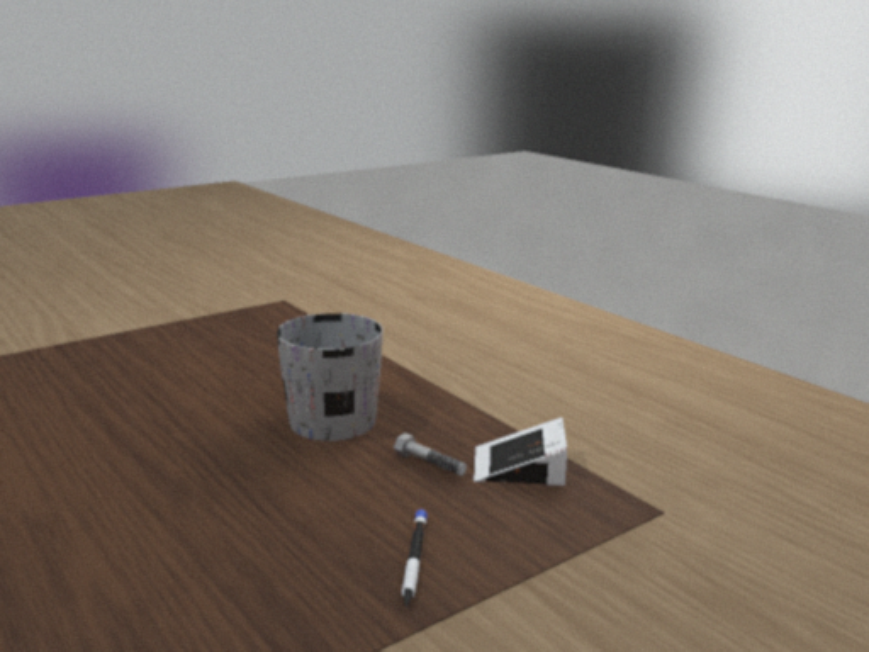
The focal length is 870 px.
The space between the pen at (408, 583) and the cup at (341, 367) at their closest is 5.1 in.
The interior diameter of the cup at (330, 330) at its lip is 3.3 in.
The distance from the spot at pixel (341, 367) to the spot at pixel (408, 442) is 3.1 in.
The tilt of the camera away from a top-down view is 70°.
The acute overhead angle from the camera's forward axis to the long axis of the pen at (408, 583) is 4°.
